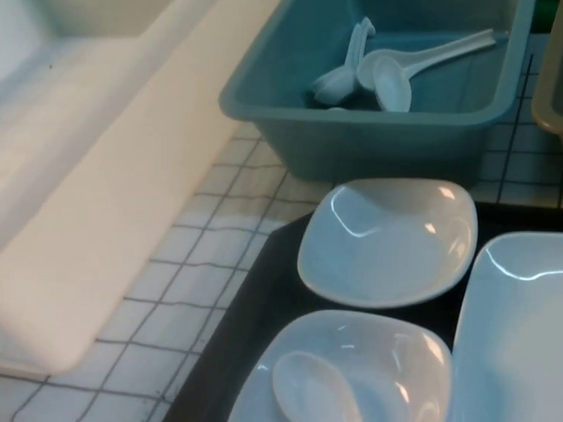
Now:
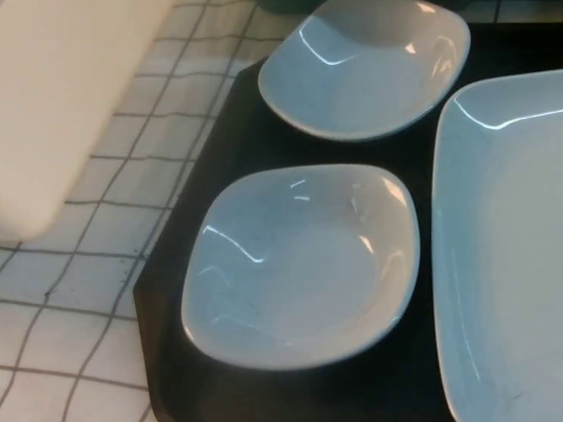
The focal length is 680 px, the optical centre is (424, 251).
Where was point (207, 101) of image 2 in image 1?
[236, 254]
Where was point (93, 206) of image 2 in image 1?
[122, 345]
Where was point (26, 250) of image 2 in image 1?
[54, 384]
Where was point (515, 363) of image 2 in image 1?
out of view
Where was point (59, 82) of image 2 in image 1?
[109, 233]
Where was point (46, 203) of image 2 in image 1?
[79, 341]
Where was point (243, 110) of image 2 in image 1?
[272, 268]
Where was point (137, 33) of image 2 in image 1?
[179, 189]
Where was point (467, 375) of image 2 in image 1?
out of view
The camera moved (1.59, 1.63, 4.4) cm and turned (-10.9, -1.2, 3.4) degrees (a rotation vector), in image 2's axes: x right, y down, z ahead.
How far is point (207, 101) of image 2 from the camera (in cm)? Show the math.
Match in image 1: (236, 254)
Lens distortion: small
With the camera's turn undone = (236, 254) rotated by (10.9, 1.2, -3.4) degrees = (245, 135)
Parallax in x = 245 - 207 = 38 px
Pixels from centre = 245 - 424 = -179 px
Depth = (focal length * move right - pixels from centre * move ahead) / parallax = (680 * 1.59 - (-179) * 4.4) / 38 = (1081.2 - (-787.6)) / 38 = 1868.8 / 38 = 49.2 cm
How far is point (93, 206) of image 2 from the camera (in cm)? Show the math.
Match in image 1: (122, 345)
Lens distortion: small
With the camera's turn undone = (122, 345) rotated by (10.9, 1.2, -3.4) degrees = (144, 232)
Parallax in x = 144 - 93 = 51 px
Pixels from centre = 144 - 424 = -280 px
Depth = (focal length * move right - pixels from centre * move ahead) / parallax = (680 * 1.59 - (-280) * 4.4) / 51 = (1081.2 - (-1232)) / 51 = 2313.2 / 51 = 45.4 cm
